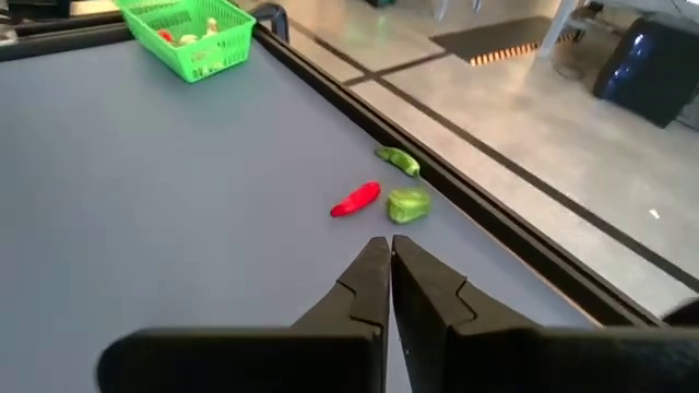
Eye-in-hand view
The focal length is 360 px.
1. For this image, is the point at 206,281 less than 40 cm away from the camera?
yes
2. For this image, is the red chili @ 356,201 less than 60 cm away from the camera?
yes
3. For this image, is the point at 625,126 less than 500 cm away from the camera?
yes
